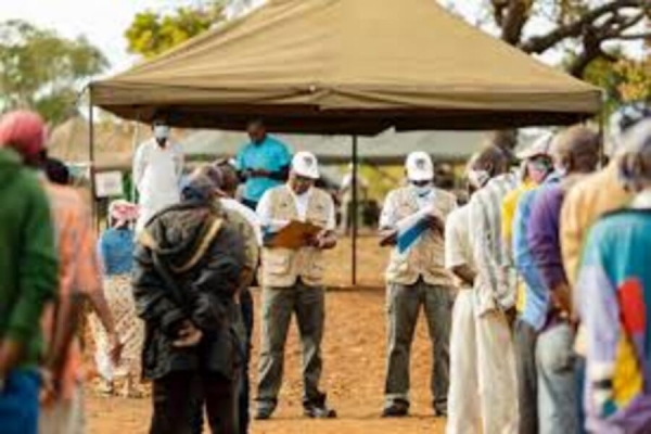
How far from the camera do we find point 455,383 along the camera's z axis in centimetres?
1249

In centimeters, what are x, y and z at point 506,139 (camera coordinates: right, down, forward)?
(130, -56, 1446)

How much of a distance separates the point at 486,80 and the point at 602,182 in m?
6.95

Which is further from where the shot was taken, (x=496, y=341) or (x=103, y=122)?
(x=103, y=122)

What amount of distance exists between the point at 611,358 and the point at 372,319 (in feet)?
45.6

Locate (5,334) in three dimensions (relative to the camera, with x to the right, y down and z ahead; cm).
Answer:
(-114, 42, 718)

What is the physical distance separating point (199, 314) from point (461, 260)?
7.52ft

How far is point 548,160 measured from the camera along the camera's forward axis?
34.8 ft

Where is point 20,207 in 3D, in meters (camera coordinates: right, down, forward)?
(-1.09, -0.03, 7.19)

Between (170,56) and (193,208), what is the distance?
503 cm

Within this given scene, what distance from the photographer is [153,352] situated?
1062 cm

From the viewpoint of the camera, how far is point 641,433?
7.21 metres

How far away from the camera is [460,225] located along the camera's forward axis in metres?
12.1

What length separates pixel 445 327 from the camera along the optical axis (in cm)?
1529

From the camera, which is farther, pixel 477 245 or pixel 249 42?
pixel 249 42

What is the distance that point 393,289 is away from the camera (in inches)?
600

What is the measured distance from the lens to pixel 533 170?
35.1 feet

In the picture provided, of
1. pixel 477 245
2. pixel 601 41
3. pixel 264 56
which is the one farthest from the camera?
pixel 601 41

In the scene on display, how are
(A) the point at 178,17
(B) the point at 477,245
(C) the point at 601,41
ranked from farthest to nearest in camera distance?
(A) the point at 178,17 > (C) the point at 601,41 > (B) the point at 477,245

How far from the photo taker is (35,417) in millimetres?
7516

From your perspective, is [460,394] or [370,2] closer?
[460,394]

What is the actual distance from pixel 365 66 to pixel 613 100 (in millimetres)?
14722

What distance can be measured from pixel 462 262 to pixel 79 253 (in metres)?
4.17
